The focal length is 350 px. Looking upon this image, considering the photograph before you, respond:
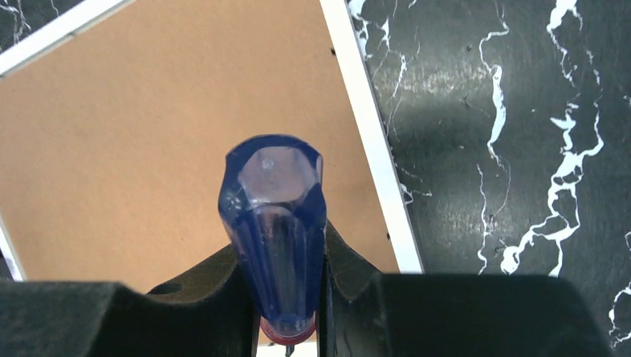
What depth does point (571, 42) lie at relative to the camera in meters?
0.207

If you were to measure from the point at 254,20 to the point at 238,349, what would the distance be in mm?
230

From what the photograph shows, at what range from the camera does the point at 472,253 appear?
0.805 ft

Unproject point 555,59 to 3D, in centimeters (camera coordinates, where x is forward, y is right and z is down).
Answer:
(21.0, 14.3, -7.1)

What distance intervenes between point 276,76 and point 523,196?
0.187 m

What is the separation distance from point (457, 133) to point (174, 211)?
0.775 ft

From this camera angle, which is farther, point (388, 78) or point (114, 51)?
point (114, 51)

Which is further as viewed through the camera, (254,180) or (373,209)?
(373,209)

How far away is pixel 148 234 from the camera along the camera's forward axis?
316 millimetres

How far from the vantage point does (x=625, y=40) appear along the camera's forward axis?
7.86 inches

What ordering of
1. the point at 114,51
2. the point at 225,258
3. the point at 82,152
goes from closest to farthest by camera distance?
the point at 225,258
the point at 114,51
the point at 82,152

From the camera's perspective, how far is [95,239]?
0.337 m

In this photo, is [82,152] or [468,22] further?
[82,152]

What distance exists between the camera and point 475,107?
22.7 centimetres

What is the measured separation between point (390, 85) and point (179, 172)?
18.5cm

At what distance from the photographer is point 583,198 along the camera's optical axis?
0.220 m

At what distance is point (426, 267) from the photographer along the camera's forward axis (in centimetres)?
25.6

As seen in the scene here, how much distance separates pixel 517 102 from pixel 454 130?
0.131ft

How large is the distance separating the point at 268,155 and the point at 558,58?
0.218 metres

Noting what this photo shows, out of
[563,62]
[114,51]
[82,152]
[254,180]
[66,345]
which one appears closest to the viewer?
[66,345]

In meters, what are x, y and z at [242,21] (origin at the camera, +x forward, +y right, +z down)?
(0.254, -0.053, -0.115)

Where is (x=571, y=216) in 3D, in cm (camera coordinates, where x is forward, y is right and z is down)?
(22.3, 16.3, 2.4)

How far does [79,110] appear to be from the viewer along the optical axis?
1.028ft
